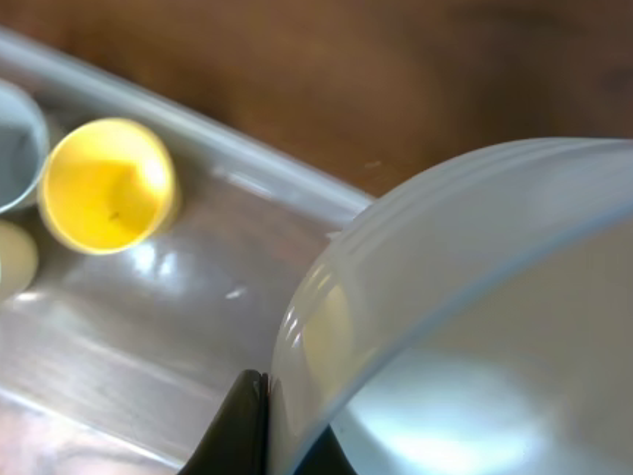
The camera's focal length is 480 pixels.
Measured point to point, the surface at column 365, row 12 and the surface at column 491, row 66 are 10.9 cm apart.
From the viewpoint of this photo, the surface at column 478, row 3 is 38.9 cm away.
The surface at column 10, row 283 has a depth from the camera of 27.3 cm.
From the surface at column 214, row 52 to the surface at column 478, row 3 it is 21.3 cm.
